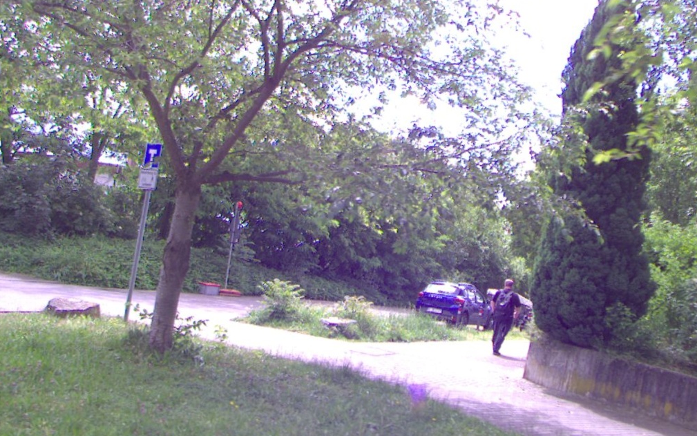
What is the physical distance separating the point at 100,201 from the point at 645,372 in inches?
693

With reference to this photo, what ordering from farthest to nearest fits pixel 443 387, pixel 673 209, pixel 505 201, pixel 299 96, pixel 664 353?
1. pixel 673 209
2. pixel 664 353
3. pixel 443 387
4. pixel 299 96
5. pixel 505 201

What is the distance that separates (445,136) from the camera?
7.80m

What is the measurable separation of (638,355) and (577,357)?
0.95 m

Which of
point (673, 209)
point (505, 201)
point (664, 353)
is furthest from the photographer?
point (673, 209)

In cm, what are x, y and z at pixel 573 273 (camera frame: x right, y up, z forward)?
(354, -85, 1049)

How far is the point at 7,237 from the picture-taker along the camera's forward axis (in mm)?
20225

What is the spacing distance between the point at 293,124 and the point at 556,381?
5767 mm

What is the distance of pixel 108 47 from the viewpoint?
5791 mm

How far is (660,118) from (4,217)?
21.8m

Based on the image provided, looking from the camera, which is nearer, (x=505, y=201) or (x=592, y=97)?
(x=592, y=97)

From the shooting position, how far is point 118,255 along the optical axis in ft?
67.3

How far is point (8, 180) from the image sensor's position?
69.3ft

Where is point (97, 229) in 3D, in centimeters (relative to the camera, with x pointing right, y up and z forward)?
(-786, -38, 2193)

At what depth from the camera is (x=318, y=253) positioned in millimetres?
31449

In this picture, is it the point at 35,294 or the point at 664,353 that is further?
the point at 35,294

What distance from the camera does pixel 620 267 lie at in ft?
34.7

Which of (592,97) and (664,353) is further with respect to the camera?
(664,353)

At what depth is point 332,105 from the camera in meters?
8.59

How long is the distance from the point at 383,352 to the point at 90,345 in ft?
20.3

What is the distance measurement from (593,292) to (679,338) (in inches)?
54.4

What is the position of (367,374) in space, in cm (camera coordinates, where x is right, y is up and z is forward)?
(27, -202, 901)

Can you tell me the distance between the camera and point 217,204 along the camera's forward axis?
22847 millimetres
